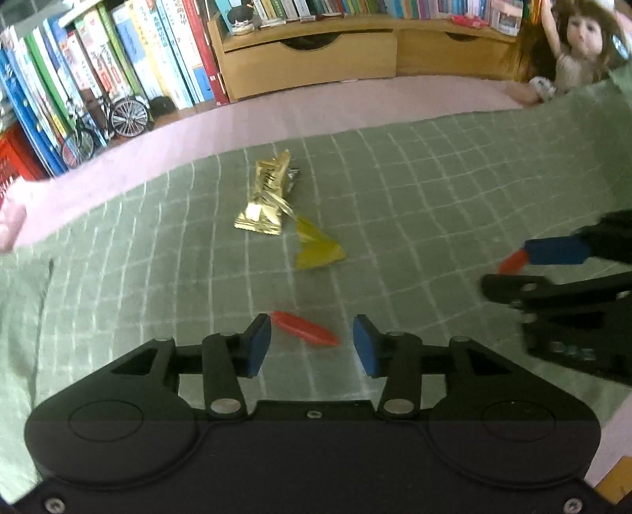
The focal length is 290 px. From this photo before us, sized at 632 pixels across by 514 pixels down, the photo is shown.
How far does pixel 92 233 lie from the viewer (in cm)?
25.6

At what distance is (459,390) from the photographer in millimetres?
61

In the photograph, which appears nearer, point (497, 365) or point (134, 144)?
point (497, 365)

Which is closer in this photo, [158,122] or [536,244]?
[536,244]

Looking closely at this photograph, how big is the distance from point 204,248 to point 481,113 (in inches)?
13.68

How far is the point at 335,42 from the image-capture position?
316 millimetres

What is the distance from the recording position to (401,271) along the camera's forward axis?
0.655 ft

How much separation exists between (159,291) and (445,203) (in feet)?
0.800

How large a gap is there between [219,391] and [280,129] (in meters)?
0.300

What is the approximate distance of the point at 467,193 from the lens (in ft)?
0.765

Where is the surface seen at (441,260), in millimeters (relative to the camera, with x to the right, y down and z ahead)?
(92, 8, 200)

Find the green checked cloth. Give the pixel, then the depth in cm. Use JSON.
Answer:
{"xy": [435, 198], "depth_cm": 23.3}

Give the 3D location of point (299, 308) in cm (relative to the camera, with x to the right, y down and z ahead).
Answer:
(-1.0, 3.9, 19.3)

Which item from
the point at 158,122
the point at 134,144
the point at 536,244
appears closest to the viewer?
the point at 536,244

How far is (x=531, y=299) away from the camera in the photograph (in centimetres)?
11.1

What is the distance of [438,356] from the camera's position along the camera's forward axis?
85 mm

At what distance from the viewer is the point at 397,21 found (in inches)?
12.33

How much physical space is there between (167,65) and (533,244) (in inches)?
19.25
